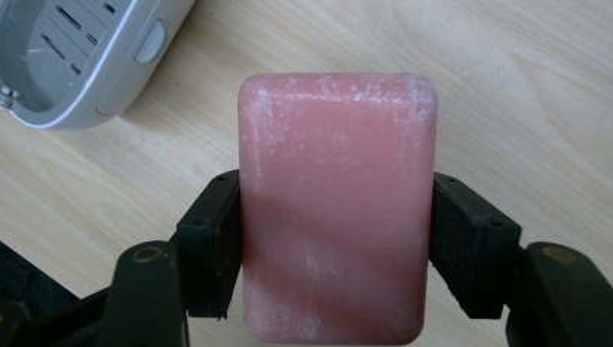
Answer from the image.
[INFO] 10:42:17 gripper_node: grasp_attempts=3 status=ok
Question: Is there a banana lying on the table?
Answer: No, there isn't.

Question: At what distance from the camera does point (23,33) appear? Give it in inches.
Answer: 6.4 inches

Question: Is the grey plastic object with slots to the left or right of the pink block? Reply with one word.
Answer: Left

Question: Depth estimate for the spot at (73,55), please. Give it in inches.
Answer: 6.0 inches

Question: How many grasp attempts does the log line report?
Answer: The log line reports 3 grasp attempts.

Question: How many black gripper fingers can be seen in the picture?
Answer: There are two black gripper fingers.

